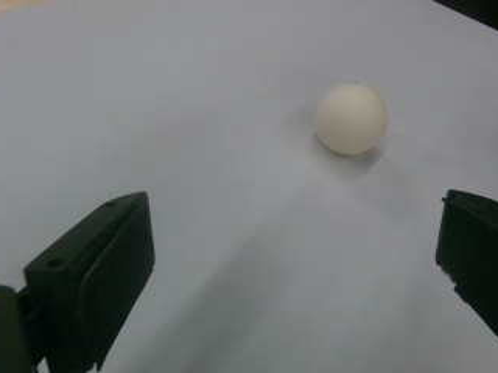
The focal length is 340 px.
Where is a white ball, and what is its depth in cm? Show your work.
Pixel: (352, 112)
Edge pixels: (316, 119), (386, 119)
Size in the image = 386 - 316 = 70 px
True size ≈ 3.7 cm
Distance = focal length * true size / size in the image = 340 * 3.7 / 70 = 18.0 cm
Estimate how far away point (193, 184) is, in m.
0.176
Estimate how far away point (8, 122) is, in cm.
18.2
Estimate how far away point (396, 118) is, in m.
0.230
